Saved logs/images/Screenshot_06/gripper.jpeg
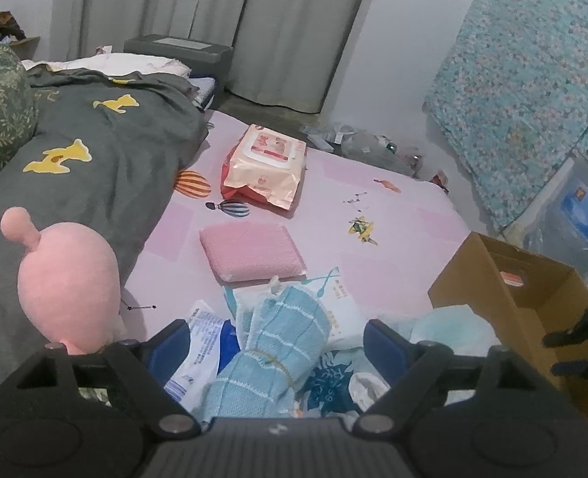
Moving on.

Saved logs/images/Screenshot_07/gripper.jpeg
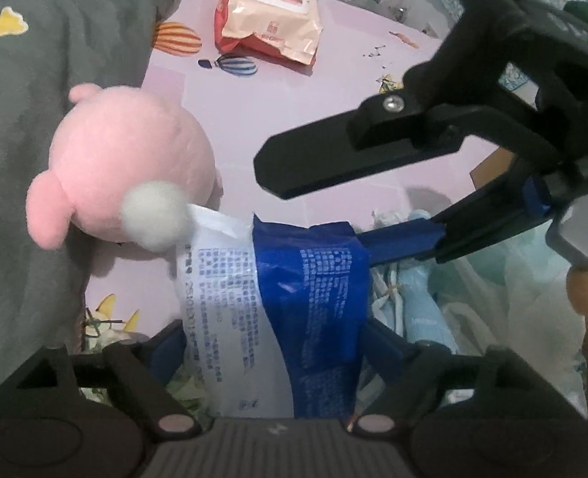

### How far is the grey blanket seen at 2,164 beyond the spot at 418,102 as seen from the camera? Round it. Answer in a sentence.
Depth-wise, the grey blanket seen at 2,164 exceeds the spot at 418,102 by 5 centimetres.

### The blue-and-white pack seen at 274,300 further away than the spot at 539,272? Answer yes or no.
No

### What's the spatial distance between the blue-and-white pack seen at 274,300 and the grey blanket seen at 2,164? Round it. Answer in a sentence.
As the crow flies, the blue-and-white pack seen at 274,300 to the grey blanket seen at 2,164 is 16 centimetres.

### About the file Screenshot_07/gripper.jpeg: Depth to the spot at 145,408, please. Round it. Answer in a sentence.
The estimated depth of the spot at 145,408 from the camera is 6 centimetres.

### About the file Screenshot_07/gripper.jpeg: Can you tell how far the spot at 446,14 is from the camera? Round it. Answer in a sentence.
The range from the camera to the spot at 446,14 is 128 centimetres.

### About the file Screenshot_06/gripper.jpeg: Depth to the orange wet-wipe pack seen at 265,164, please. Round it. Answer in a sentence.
Measured from the camera, the orange wet-wipe pack seen at 265,164 is 47 centimetres away.

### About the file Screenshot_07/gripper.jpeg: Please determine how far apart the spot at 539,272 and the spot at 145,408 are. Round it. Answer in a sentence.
The distance from the spot at 539,272 to the spot at 145,408 is 24 centimetres.

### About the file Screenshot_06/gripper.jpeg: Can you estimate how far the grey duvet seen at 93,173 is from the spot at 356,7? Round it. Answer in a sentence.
The distance of the spot at 356,7 from the grey duvet seen at 93,173 is about 218 centimetres.

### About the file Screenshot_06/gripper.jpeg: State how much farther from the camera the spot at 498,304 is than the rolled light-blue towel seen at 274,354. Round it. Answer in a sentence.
The extra depth of the spot at 498,304 over the rolled light-blue towel seen at 274,354 is 9 centimetres.

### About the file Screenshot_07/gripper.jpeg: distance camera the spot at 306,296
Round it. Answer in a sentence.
The spot at 306,296 appears at a camera distance of 13 centimetres.

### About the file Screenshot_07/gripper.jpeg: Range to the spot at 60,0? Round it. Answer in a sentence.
The spot at 60,0 lies at roughly 16 centimetres from the camera.

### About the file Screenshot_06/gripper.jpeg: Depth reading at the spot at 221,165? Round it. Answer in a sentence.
The estimated depth of the spot at 221,165 from the camera is 52 centimetres.

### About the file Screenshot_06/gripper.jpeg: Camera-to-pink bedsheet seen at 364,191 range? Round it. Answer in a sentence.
The pink bedsheet seen at 364,191 sits 62 centimetres from the camera.

